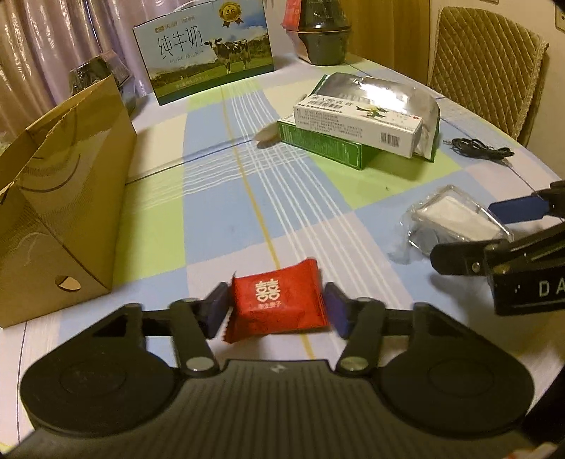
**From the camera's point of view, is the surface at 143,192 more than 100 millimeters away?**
Yep.

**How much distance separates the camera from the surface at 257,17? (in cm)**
42.4 centimeters.

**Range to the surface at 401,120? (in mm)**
203 millimeters.

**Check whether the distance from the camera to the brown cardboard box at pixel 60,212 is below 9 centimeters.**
Nope.

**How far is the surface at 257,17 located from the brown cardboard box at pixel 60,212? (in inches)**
20.4 inches.

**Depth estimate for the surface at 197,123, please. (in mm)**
390 millimeters.

